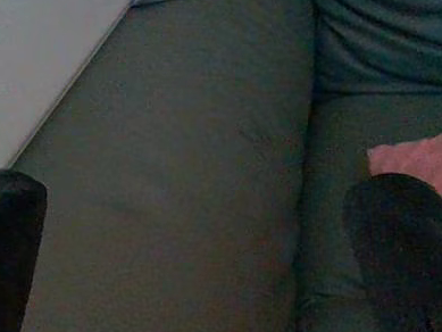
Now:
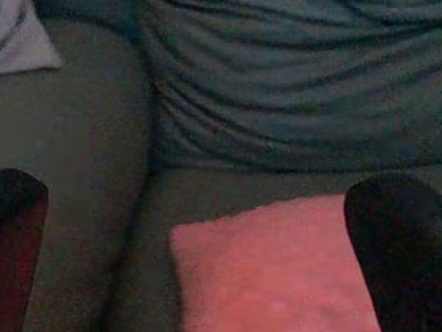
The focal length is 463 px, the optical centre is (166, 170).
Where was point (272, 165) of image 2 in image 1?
out of view
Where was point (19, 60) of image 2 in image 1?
out of view
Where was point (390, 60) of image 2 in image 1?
out of view
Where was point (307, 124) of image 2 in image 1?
out of view
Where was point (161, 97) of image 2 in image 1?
[326, 15]
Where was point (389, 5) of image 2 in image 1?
out of view
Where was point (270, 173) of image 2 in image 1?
out of view
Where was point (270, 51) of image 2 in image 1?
out of view
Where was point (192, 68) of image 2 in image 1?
out of view
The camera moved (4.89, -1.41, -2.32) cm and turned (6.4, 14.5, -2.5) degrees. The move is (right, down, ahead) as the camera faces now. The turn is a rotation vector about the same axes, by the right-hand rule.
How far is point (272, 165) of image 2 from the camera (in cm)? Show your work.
Same point in image 1: out of view, so can't triangulate
Depth by eye ≈ 49.2 cm
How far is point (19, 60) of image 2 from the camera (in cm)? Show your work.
Same point in image 1: out of view, so can't triangulate
Depth by eye ≈ 41.3 cm
